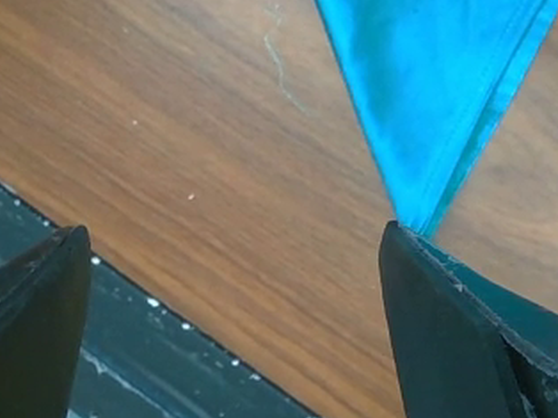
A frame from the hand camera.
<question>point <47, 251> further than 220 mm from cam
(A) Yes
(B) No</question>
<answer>B</answer>
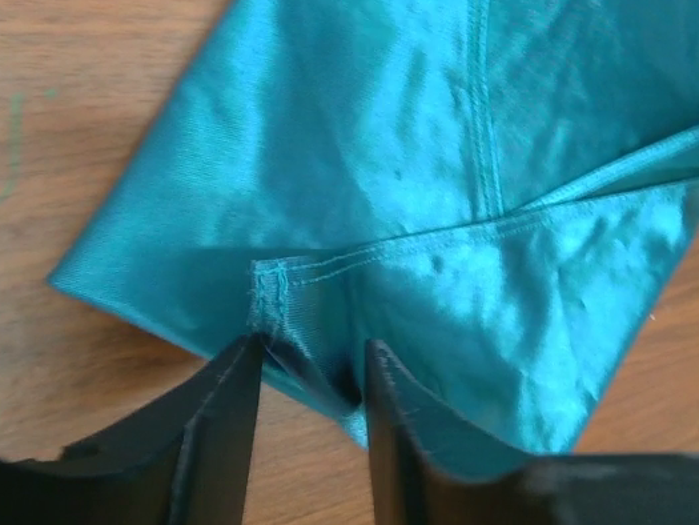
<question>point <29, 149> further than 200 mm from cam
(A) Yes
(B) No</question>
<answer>B</answer>
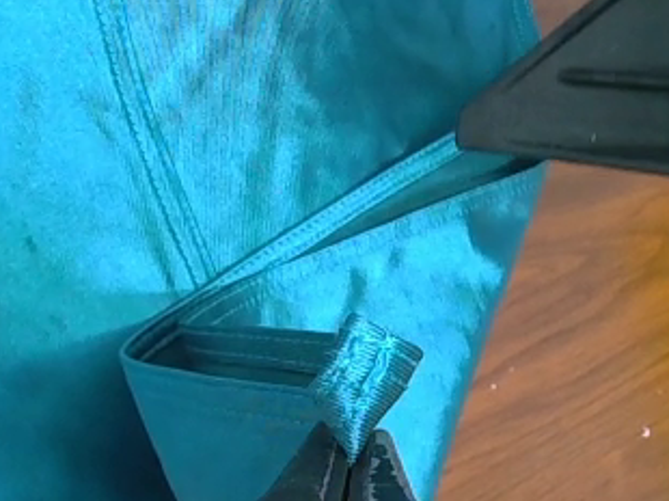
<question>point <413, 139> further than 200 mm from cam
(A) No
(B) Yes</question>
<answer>B</answer>
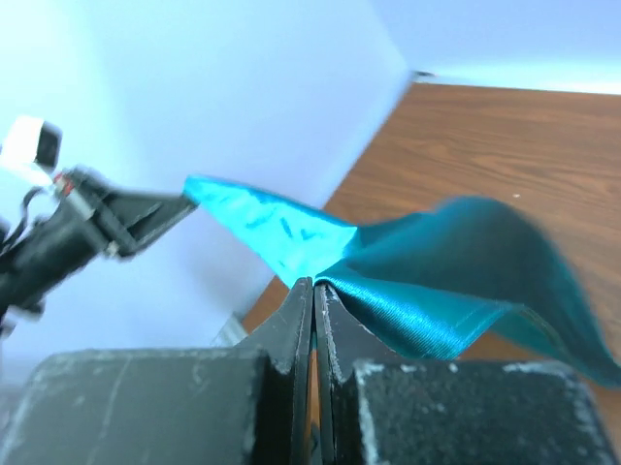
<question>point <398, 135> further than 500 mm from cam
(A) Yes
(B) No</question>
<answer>A</answer>
